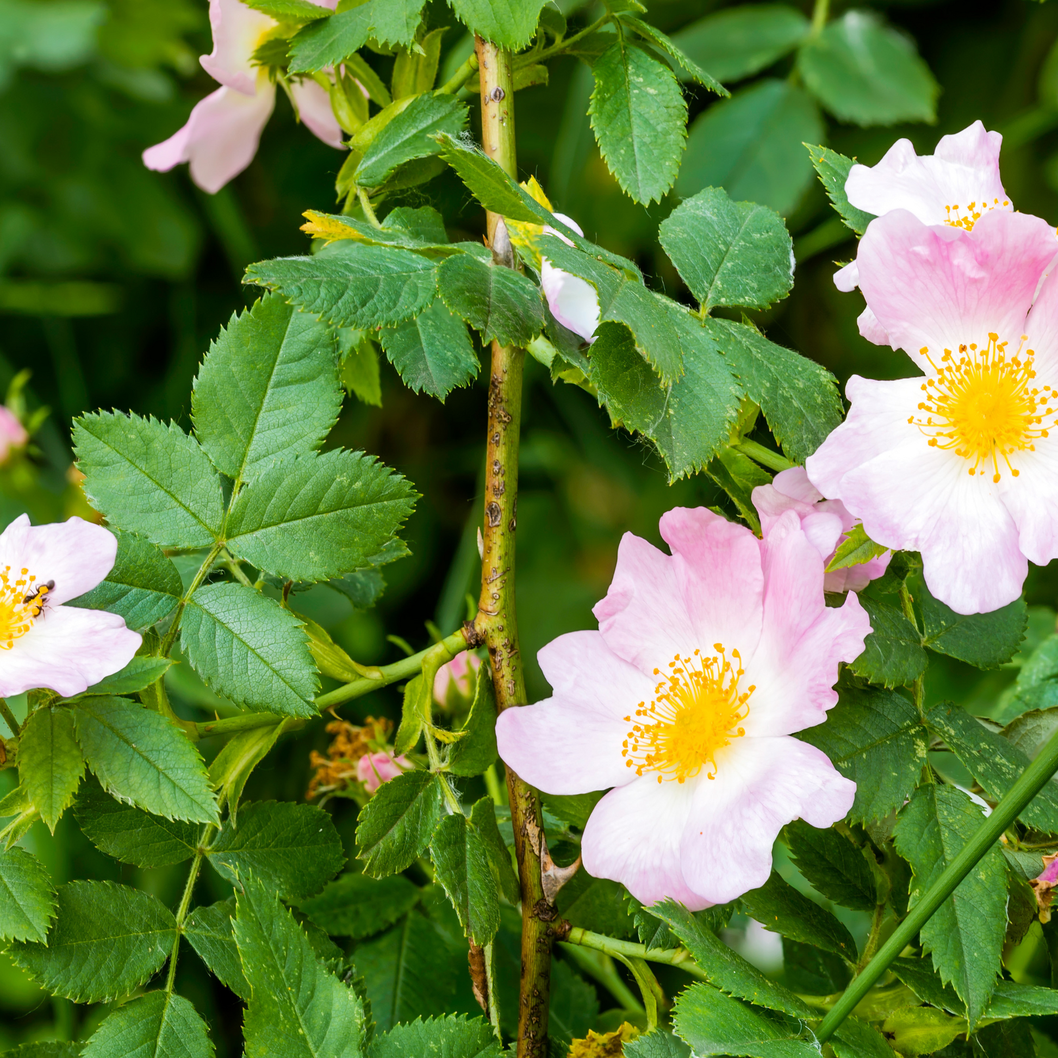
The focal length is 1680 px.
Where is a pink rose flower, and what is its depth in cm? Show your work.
Position in the image: (693, 707)
Edges: (629, 891), (785, 513)
Size in pixels = √((785 - 629)² + (891 - 513)²) = 409 px
True size ≈ 5.1 cm
Depth = focal length · true size / size in pixels = 1680 · 5.1 / 409 = 20.9 cm
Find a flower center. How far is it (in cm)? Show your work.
Position in the image: (689, 717)
Edges: (640, 775), (739, 655)
Size in pixels = √((739 - 640)² + (775 - 655)²) = 156 px
True size ≈ 2.0 cm
Depth = focal length · true size / size in pixels = 1680 · 2.0 / 156 = 21.5 cm
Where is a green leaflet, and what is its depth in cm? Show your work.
Position in the image: (967, 904)
Edges: (931, 784), (982, 1015)
Size in pixels = √((982 - 931)² + (1015 - 784)²) = 237 px
True size ≈ 2.8 cm
Depth = focal length · true size / size in pixels = 1680 · 2.8 / 237 = 19.8 cm
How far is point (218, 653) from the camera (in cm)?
21.0
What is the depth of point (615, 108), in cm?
22.7
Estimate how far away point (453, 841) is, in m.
0.21
